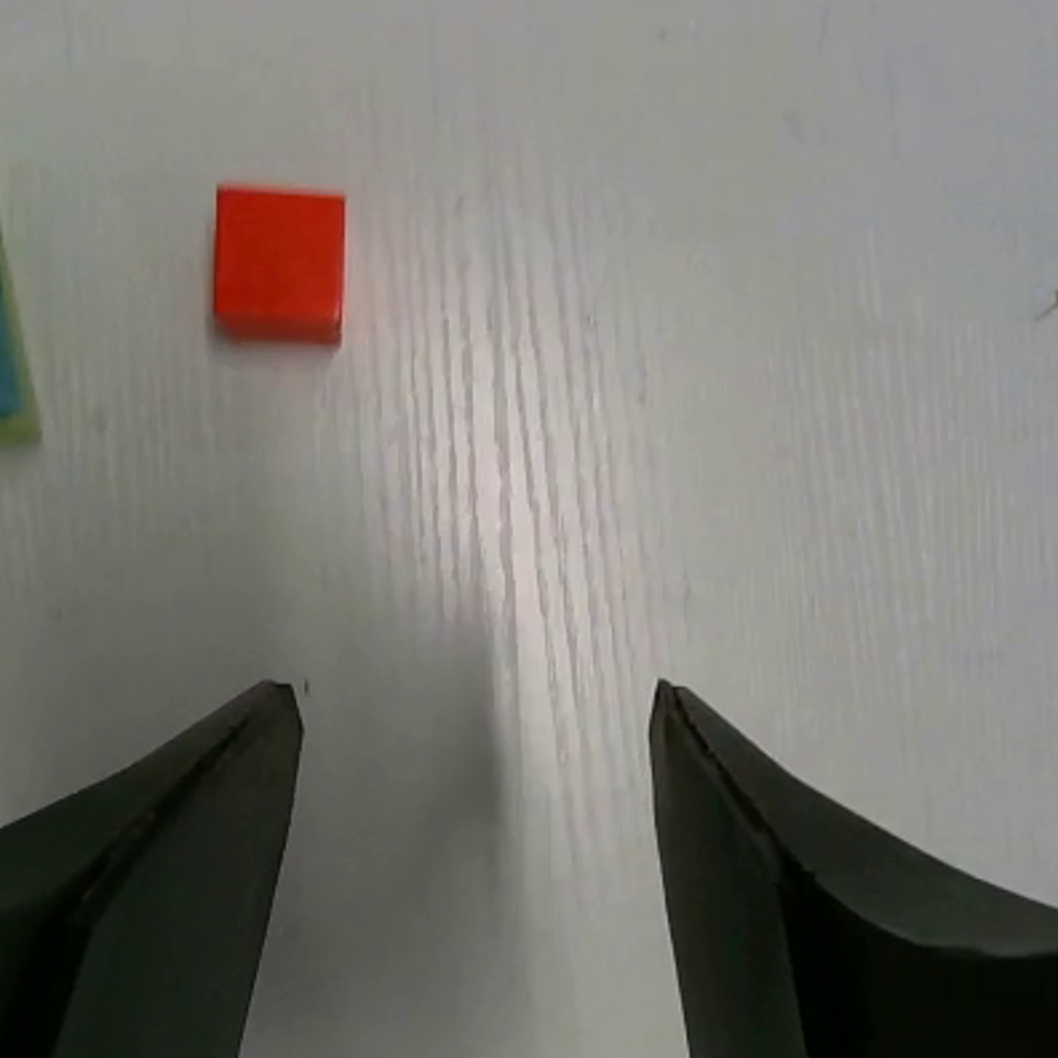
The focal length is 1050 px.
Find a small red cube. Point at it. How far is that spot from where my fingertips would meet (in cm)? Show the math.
Where the fingertips would meet: pixel (471, 712), depth: about 14.9 cm
Small red cube: pixel (281, 239), depth: about 20.2 cm
Forward = object depth - fingertip depth = 20.2 - 14.9 = 5.3 cm
Right of the fingertips: about -3.9 cm
Down from the fingertips: about -8.6 cm
Straight-line distance = sqrt(forward^2 + right^2 + down^2) = sqrt(5.3^2 + (-3.9)^2 + (-8.6)^2) = 10.8 cm
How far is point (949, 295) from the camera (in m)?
0.249
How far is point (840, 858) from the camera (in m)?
0.087
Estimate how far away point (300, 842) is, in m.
0.229
